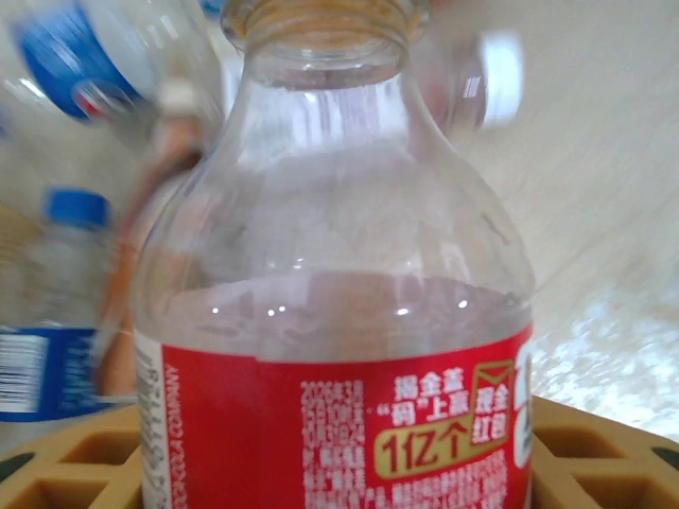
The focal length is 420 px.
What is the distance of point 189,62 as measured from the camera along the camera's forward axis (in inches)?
9.13

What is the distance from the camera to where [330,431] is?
4.9 cm

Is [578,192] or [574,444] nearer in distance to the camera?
[574,444]

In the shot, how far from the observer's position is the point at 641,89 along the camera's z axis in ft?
0.714

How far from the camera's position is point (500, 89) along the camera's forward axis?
189mm

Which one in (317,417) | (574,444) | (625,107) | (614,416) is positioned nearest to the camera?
(317,417)

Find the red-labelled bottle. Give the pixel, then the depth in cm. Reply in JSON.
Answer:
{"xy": [340, 318], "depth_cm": 5.3}

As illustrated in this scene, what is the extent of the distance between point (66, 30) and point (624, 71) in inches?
11.52

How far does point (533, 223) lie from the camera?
0.216 meters

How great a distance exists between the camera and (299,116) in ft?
0.233

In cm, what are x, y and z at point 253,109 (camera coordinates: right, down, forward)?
(-1.5, -2.6, 7.4)

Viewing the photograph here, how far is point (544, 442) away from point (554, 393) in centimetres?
15.9

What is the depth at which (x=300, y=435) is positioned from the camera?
0.049m

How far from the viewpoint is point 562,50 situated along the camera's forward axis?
0.745ft

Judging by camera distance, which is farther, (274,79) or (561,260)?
(561,260)

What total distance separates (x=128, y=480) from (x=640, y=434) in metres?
0.079

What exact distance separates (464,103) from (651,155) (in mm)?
100

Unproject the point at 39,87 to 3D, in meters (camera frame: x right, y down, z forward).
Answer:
(-0.156, -0.087, 0.216)
